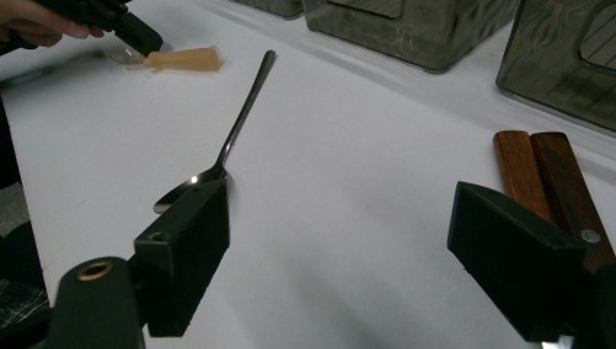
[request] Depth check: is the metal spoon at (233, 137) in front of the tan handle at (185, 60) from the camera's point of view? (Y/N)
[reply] Y
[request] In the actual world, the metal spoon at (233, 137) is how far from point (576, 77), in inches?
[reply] ~7.8 in
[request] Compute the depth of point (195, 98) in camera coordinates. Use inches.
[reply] ~10.4 in
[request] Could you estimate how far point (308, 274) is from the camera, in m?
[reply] ~0.145 m
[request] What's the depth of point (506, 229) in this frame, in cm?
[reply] ~7.3 cm
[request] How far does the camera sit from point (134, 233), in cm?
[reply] ~18.3 cm
